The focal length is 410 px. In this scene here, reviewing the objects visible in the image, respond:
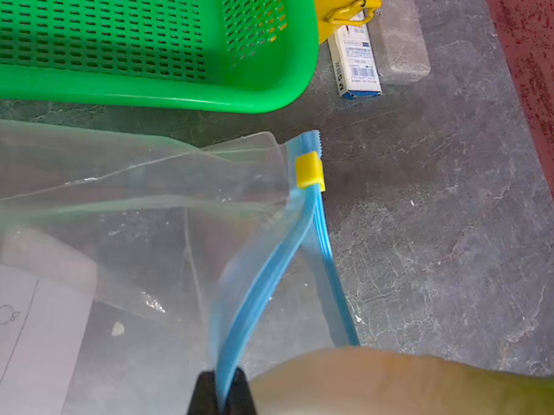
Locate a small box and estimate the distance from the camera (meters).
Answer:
(356, 67), 0.438 meters

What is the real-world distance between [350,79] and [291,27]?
14.7cm

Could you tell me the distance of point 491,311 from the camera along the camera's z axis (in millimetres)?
512

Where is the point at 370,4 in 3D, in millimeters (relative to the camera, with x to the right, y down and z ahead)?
(75, -159, 340)

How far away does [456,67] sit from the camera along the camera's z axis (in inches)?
22.24

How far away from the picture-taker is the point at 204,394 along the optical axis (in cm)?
8.8

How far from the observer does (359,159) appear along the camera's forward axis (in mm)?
440

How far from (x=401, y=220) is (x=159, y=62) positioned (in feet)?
0.949

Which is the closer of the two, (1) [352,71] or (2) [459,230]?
(1) [352,71]

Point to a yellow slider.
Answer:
(310, 170)

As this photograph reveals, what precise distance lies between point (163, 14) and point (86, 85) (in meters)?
0.165

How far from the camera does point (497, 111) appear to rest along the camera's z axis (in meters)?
0.597

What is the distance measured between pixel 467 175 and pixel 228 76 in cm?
33.3

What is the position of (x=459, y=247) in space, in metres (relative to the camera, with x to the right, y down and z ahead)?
(0.198, 0.038, 0.502)

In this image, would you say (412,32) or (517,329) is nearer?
(412,32)

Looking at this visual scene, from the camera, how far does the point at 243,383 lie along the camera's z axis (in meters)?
0.092

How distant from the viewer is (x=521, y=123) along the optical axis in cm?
62.2

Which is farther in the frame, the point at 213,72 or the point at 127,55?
the point at 213,72

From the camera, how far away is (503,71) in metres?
0.624
